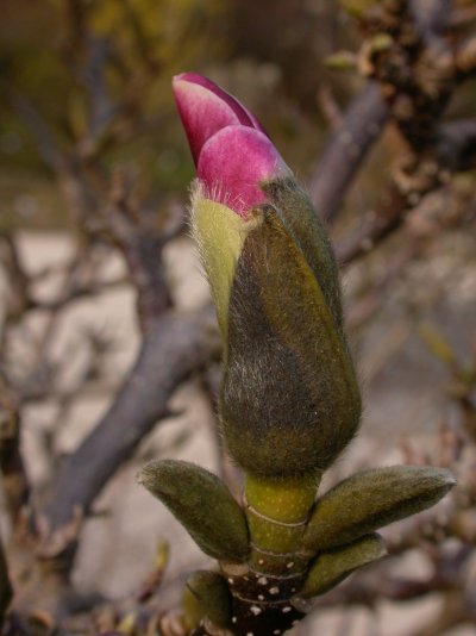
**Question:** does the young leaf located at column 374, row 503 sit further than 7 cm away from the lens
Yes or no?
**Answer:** yes

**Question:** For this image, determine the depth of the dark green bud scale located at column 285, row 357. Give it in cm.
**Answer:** 15.3

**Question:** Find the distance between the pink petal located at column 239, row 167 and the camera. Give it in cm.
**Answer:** 15.1

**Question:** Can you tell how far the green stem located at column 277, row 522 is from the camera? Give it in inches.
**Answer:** 6.3

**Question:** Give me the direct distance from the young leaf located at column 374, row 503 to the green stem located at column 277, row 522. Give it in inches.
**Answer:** 0.5

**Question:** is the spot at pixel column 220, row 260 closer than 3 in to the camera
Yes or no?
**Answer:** no

